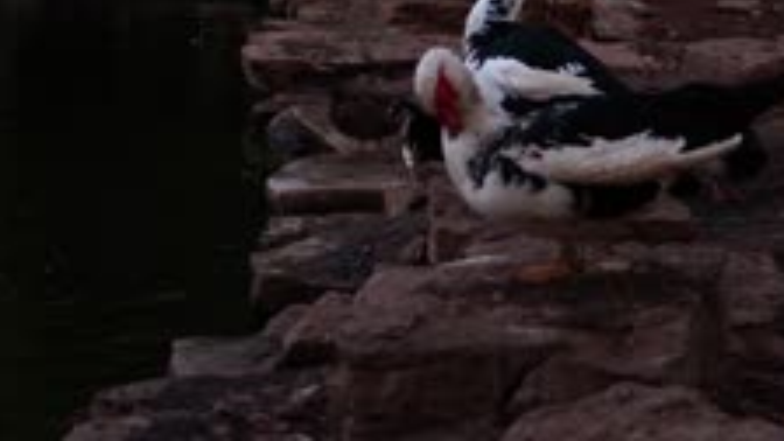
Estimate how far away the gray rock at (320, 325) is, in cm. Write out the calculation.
Opposite edges: (330, 292), (298, 366)
True span ~ 21.5 cm
Span in pixels = sqrt((330 - 298)**2 + (366 - 292)**2) = 81 px
Focal length ~ 2490 px
Distance = focal length * true span / span in pixels = 2490 * 21.5 / 81 = 660.9 cm
